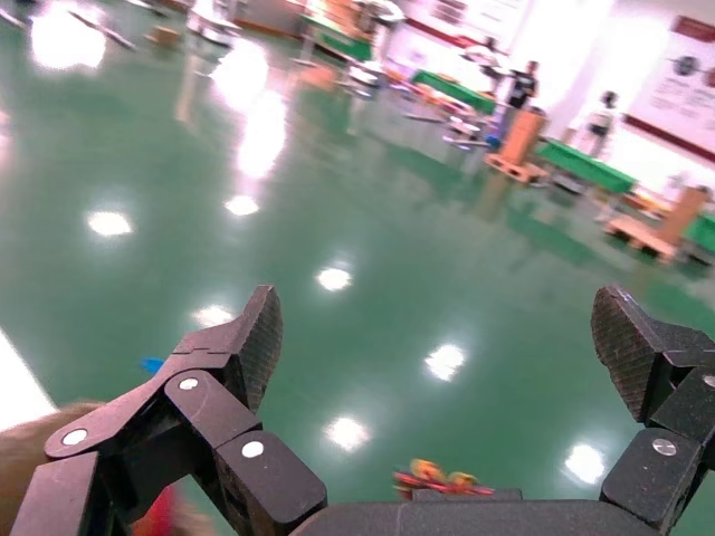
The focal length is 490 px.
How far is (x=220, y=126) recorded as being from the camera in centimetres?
363.8

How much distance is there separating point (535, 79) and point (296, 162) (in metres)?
3.98

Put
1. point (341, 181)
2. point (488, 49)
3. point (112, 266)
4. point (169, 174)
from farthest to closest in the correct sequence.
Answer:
point (488, 49), point (341, 181), point (169, 174), point (112, 266)

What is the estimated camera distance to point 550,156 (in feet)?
17.41

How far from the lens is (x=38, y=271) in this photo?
1829mm

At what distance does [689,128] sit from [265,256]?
6010mm

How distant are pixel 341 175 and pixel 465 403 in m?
2.15

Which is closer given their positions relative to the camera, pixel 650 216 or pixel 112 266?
pixel 112 266

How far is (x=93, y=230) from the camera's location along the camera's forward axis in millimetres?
2127

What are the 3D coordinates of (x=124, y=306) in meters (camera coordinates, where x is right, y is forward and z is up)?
(-0.825, 1.815, -0.138)

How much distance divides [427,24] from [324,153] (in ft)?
11.87

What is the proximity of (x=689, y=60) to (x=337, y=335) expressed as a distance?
613.8cm

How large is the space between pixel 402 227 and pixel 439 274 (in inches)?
20.50

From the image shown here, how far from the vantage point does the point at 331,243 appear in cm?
271.5

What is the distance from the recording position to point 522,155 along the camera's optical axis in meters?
5.36

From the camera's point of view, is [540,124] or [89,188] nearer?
[89,188]

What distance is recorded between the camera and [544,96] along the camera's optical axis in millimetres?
6050

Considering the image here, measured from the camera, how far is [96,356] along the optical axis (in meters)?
1.59

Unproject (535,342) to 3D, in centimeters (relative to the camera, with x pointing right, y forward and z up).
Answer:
(97.1, 257.1, -40.5)

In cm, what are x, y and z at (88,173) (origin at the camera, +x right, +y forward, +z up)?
(-130.1, 249.8, 46.0)

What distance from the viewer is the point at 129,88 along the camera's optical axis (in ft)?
11.96

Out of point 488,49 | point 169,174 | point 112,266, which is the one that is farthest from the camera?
point 488,49

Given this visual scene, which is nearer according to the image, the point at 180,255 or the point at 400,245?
the point at 180,255
